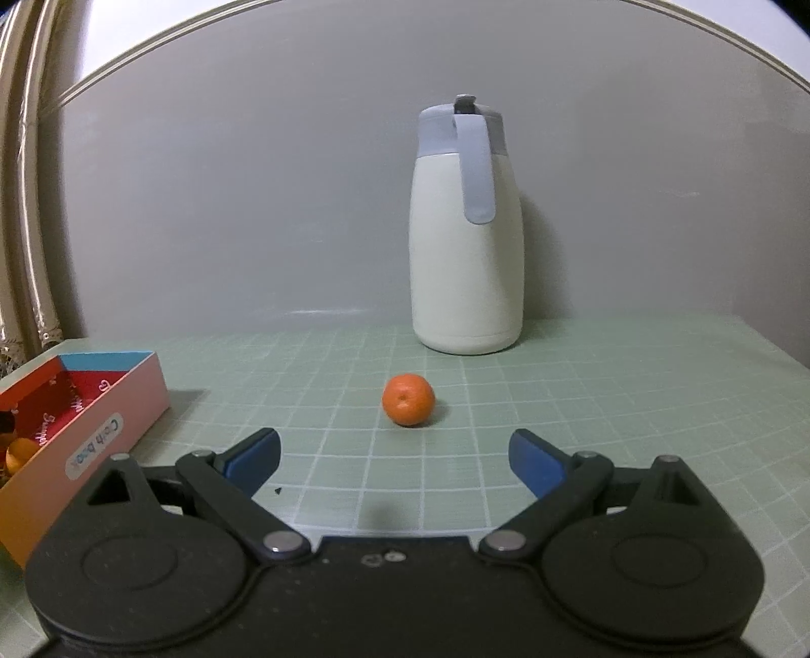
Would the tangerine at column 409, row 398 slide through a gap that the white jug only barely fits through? Yes
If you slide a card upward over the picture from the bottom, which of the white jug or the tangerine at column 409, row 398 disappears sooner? The tangerine
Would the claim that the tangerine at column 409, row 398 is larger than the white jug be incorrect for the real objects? Yes
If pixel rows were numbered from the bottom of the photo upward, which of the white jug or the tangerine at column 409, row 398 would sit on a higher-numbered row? The white jug
